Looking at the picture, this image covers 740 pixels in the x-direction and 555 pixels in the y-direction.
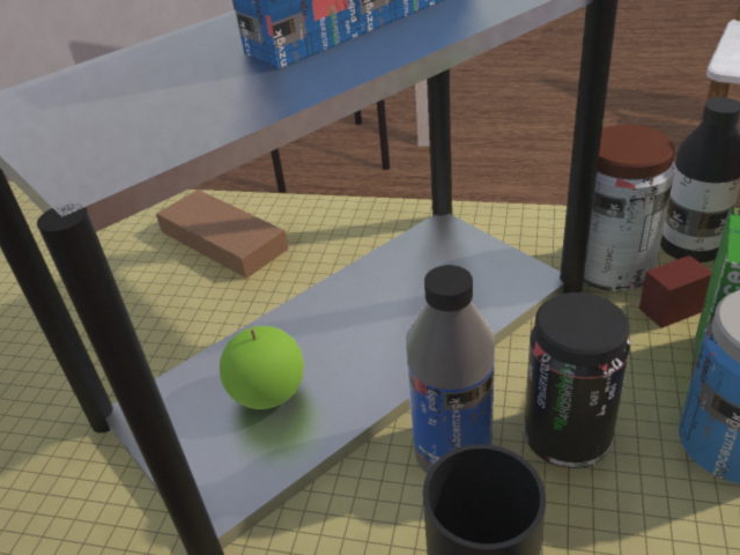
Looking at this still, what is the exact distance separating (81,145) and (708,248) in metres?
0.566

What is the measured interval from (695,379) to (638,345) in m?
0.123

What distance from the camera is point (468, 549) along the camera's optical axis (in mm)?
375

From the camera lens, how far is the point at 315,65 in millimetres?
429

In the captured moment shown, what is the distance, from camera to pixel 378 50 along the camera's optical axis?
1.440 feet

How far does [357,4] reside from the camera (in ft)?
1.468

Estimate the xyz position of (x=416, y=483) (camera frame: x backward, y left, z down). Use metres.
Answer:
(-0.534, -0.034, 0.152)

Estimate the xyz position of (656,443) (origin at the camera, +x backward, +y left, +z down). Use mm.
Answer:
(-542, -214, 124)

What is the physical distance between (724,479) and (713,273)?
156mm

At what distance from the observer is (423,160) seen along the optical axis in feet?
8.593

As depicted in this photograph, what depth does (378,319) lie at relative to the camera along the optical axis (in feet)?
2.150

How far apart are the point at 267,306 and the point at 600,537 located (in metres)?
0.365

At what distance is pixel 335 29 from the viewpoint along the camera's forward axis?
1.457 feet

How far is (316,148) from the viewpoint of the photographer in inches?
108.55

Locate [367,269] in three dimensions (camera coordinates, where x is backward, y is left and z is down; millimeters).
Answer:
(-713, 3, -7)

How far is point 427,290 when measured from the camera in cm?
44.7
